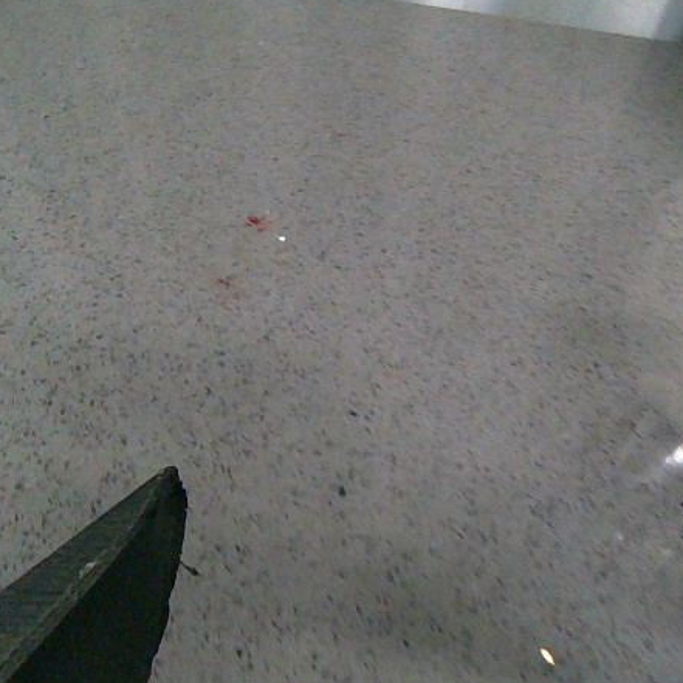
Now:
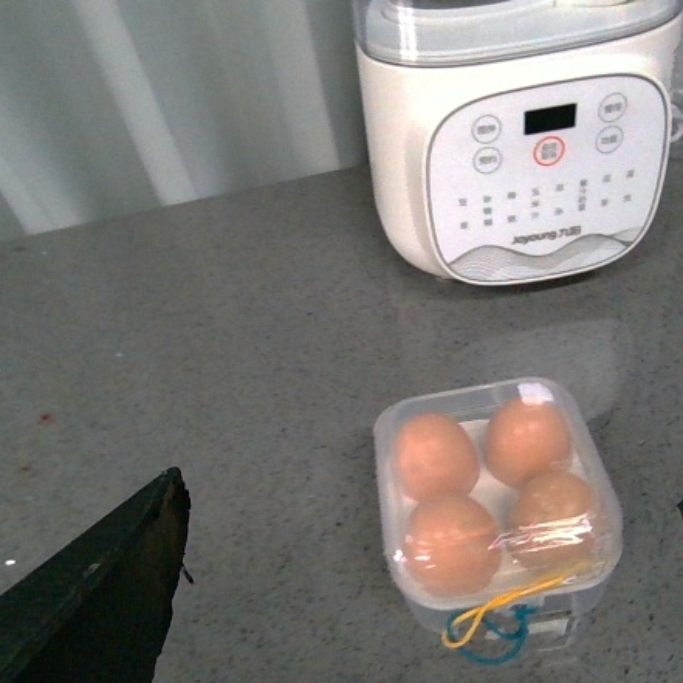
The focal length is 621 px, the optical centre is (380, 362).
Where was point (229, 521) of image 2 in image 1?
[522, 473]
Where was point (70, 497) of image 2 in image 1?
[287, 348]
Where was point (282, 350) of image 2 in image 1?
[588, 250]
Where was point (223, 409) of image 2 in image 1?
[507, 303]
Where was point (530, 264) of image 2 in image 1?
out of view
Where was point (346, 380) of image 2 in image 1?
[682, 326]
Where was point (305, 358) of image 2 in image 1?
[622, 273]
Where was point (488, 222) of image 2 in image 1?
out of view
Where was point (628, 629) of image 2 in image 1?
out of view
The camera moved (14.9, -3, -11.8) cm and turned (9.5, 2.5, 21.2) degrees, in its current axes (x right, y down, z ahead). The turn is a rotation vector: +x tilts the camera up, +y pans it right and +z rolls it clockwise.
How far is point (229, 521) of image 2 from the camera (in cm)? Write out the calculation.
Same point in image 1: (522, 473)
Lens distortion: small
Corrected for the turn = (522, 473) rotated by (-9.5, -2.5, -21.2) degrees = (549, 523)
Disparity in x = 549 − 229 = 320 px
Pixels from centre = 549 − 380 = 169 px
Depth = (focal length × move right − pixels from centre × move ahead) / disparity = (621 × 14.9 − 169 × (-11.8)) / 320 = (9252.9 − (-1994.2)) / 320 = 11247.1 / 320 = 35.1 cm
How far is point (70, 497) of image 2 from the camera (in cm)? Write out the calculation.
Same point in image 1: (287, 348)
Lens distortion: small
Corrected for the turn = (287, 348) rotated by (-9.5, -2.5, -21.2) degrees = (278, 490)
Disparity in x = 278 − 70 = 208 px
Pixels from centre = 278 − 380 = -102 px
Depth = (focal length × move right − pixels from centre × move ahead) / disparity = (621 × 14.9 − (-102) × (-11.8)) / 208 = (9252.9 − 1203.6) / 208 = 8049.3 / 208 = 38.7 cm
